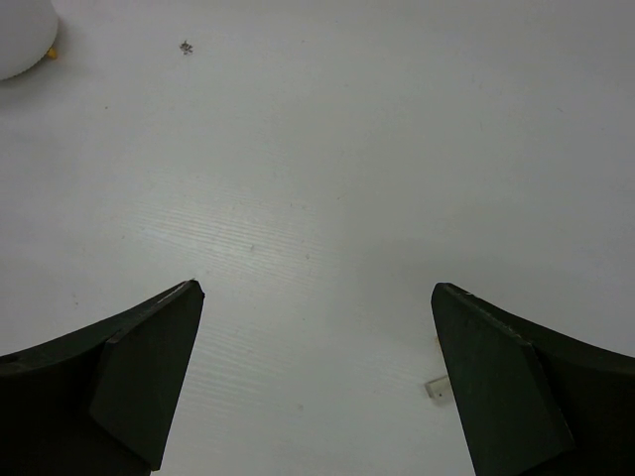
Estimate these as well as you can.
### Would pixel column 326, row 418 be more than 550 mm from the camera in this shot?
Nope

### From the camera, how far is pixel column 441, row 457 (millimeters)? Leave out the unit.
305

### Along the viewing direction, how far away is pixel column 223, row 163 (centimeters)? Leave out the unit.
40.7

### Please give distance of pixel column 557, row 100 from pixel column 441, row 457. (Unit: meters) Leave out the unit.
0.382

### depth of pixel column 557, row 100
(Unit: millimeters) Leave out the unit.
423

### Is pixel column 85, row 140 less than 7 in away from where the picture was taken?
Nope

